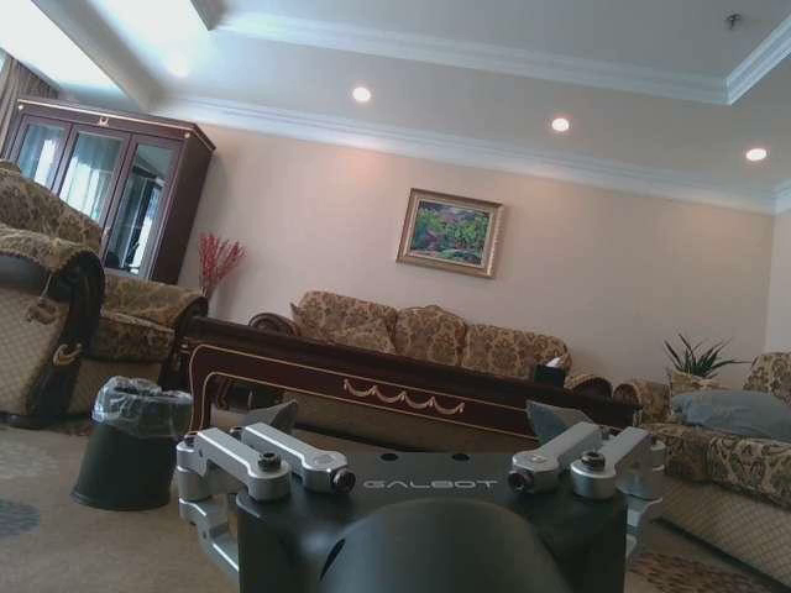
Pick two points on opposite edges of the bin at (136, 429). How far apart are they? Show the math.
True size ≈ 36.1 cm
Opposite edges: (116, 510), (149, 380)
Size in the image = √((149 − 116)² + (510 − 380)²) = 134 px
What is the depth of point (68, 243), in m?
1.656
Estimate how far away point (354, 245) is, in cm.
410.5
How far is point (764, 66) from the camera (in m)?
2.756
